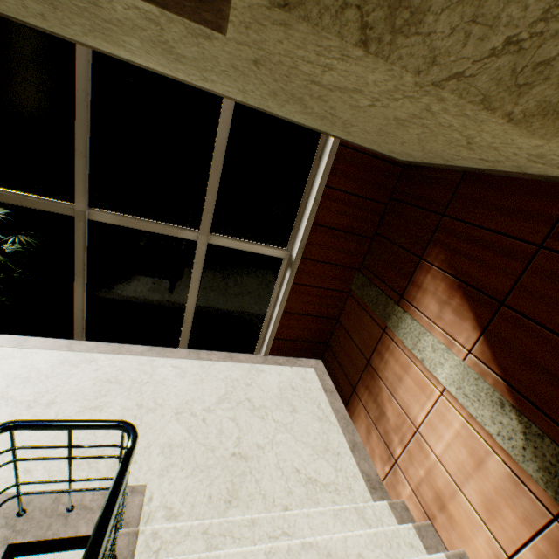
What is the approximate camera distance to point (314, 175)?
143 inches

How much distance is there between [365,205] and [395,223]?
46 cm

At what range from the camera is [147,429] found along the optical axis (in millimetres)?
2938

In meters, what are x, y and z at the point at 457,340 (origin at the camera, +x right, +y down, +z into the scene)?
(1.65, 0.56, 2.59)

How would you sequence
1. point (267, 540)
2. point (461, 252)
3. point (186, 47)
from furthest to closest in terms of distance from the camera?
point (461, 252) > point (267, 540) > point (186, 47)

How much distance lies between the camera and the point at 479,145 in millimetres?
1725

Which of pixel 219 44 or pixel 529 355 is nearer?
pixel 219 44

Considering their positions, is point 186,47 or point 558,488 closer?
point 186,47

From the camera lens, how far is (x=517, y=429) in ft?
6.62

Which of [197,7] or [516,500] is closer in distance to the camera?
[197,7]

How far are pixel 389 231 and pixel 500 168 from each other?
63.1 inches

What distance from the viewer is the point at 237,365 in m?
4.18

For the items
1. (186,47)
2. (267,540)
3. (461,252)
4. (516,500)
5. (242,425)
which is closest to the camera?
(186,47)

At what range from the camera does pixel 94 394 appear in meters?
3.12

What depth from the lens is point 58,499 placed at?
2.23m

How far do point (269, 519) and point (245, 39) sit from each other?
3280mm

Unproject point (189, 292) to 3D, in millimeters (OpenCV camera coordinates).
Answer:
(-1259, 178, 3930)

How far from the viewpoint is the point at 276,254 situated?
4016mm

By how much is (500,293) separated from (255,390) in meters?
3.00

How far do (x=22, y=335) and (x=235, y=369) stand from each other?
2.88 m

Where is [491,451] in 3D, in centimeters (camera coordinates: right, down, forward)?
(165, 134, 218)

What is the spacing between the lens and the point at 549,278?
6.59 ft

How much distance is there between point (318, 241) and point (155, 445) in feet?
9.94
